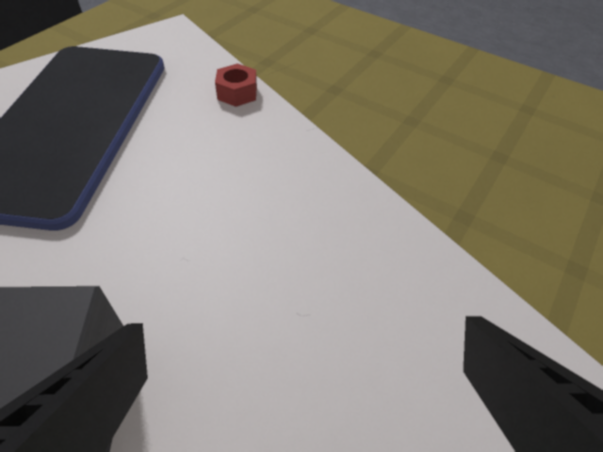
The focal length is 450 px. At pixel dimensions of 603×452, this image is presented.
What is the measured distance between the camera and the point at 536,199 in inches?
9.87

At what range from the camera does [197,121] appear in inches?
11.10

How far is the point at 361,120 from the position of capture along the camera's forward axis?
0.953 ft

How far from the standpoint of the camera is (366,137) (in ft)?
0.917

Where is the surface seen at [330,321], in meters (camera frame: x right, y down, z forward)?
(0.013, 0.042, 0.197)

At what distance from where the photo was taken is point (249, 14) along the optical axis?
37.5cm

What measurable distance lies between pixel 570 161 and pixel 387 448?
0.207m

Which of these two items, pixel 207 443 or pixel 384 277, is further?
pixel 384 277

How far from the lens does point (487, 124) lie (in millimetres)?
291

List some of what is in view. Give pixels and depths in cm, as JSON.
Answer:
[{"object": "block", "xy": [48, 331], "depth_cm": 14.1}, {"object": "nut", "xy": [236, 90], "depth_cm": 28.3}, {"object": "phone", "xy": [69, 133], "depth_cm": 25.9}]

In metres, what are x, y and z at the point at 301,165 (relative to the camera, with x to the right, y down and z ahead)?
(0.000, -0.035, 0.259)

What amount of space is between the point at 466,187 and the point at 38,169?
0.234 meters

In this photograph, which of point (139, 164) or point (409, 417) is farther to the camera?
point (139, 164)

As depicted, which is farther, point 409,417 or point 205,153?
point 205,153

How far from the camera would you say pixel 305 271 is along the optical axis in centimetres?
21.3

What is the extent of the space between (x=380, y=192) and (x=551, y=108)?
0.151m

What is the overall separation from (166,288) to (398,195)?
0.130 meters

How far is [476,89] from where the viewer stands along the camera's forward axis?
1.035 ft
